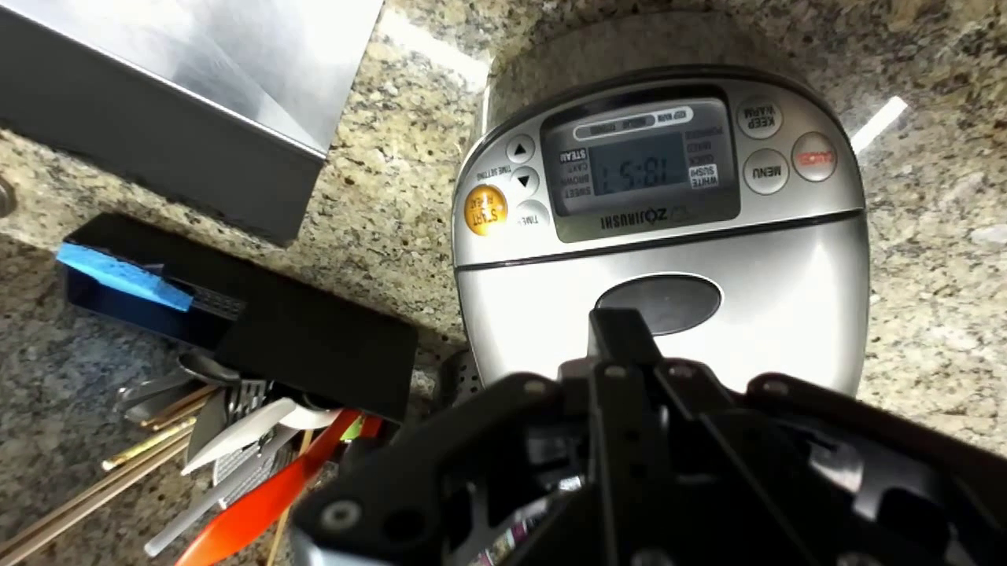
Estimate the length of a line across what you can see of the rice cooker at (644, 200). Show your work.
Physical size ~ 19.7 cm
Edge pixels: (454, 196), (864, 205)
Size in pixels = sqrt((864 - 454)**2 + (205 - 196)**2) = 410 px
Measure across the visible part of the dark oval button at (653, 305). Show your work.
Physical size ~ 5.9 cm
Edge pixels: (596, 305), (719, 305)
Size in pixels = 719 - 596 = 123 px
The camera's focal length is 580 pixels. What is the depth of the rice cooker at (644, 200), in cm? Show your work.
Depth = focal length * physical size / size in pixels = 580 * 19.7 / 410 = 27.9 cm
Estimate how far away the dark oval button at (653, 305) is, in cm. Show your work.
Depth = focal length * physical size / size in pixels = 580 * 5.9 / 123 = 27.8 cm
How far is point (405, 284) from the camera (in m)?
0.544
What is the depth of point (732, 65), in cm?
27.0
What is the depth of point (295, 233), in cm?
51.6
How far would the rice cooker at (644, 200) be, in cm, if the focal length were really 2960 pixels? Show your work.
Depth = focal length * physical size / size in pixels = 2960 * 19.7 / 410 = 142.2 cm
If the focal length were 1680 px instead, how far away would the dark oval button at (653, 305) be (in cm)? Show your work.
Depth = focal length * physical size / size in pixels = 1680 * 5.9 / 123 = 80.6 cm
